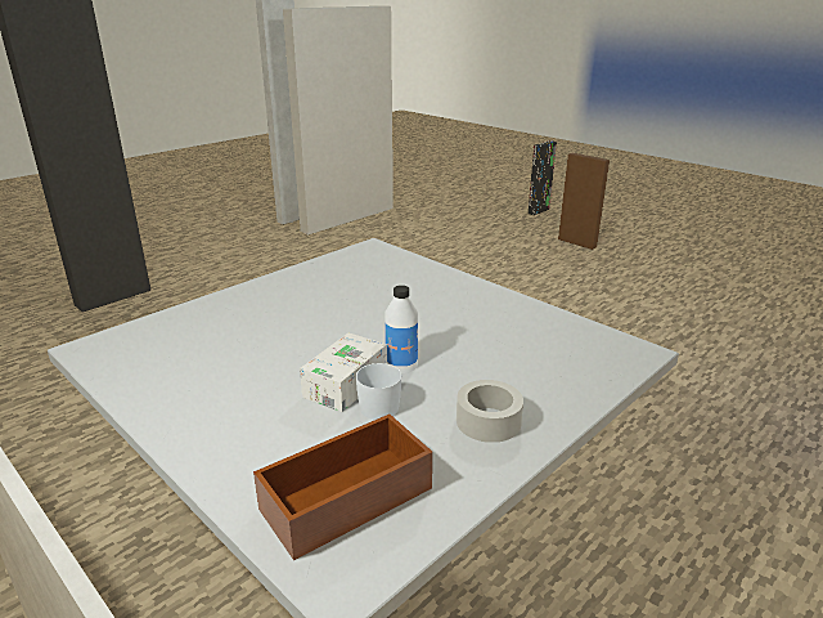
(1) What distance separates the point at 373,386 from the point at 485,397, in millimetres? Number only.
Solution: 197
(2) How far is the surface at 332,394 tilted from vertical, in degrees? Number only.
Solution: 0
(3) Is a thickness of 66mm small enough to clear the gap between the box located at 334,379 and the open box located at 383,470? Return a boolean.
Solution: True
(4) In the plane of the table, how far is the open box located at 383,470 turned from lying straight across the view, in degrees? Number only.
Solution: 36
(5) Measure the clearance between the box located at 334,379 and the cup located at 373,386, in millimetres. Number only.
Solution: 10
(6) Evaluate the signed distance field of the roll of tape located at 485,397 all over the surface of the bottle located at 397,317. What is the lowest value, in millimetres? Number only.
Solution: 147
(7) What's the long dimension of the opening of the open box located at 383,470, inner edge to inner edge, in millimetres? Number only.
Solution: 208
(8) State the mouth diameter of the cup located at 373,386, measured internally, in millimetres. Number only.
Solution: 75
